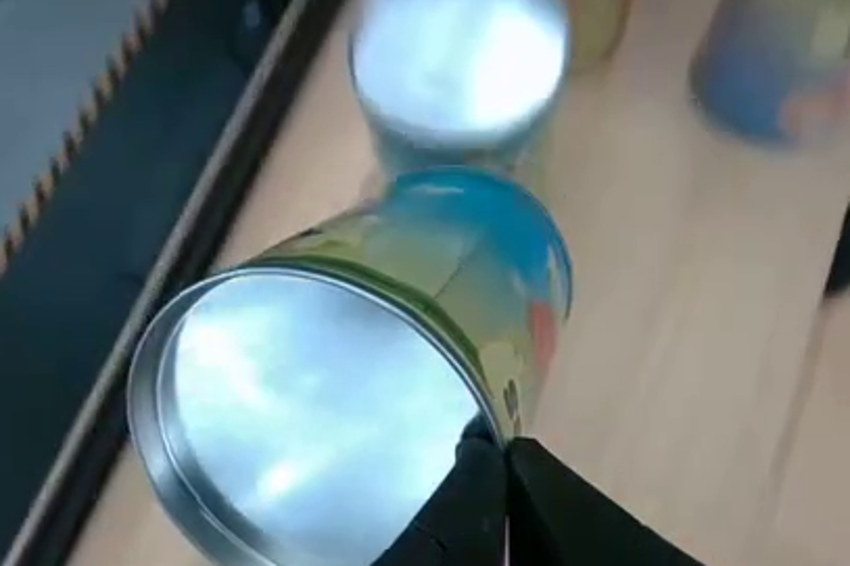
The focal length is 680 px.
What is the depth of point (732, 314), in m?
0.275
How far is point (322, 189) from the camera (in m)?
0.474
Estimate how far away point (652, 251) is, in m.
0.285
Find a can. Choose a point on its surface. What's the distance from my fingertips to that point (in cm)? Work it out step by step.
Where the fingertips would meet: at (498, 465), depth ≈ 11.0 cm
Can: at (460, 36), depth ≈ 20.6 cm
Ahead = object depth - fingertip depth = 20.6 - 11.0 = 9.6 cm
Right of the fingertips ≈ -0.3 cm
Down from the fingertips ≈ -11.4 cm
Straight-line distance = sqrt(ahead^2 + right^2 + down^2) = sqrt(9.6^2 + (-0.3)^2 + (-11.4)^2) = 14.9 cm
